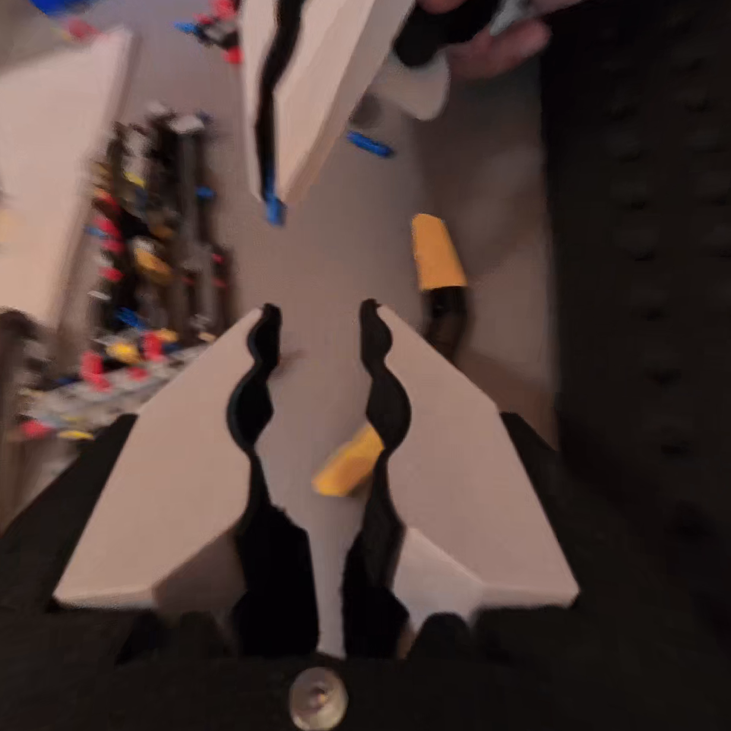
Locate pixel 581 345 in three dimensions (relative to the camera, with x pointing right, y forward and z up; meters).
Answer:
(0.070, 0.164, 0.006)

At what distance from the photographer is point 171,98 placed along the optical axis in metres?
0.30

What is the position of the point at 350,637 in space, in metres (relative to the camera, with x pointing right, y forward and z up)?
(-0.006, 0.154, -0.088)

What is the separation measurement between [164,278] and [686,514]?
216 mm

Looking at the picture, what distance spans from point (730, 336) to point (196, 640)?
16.3 cm

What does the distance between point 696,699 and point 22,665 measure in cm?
7.7

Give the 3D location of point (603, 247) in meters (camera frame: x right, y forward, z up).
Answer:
(0.080, 0.172, 0.040)

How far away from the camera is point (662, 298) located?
0.16 meters

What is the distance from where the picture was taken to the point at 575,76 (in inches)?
8.21

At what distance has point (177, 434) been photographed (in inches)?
3.42

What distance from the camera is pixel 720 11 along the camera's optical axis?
0.663 feet

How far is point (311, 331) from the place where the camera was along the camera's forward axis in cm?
20.5

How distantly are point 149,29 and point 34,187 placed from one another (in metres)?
0.15

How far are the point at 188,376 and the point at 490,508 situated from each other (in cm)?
6.7

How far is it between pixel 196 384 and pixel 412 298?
0.12 metres

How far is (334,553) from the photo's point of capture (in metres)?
0.17

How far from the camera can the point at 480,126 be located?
0.23 meters

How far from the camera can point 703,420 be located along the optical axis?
0.14 m
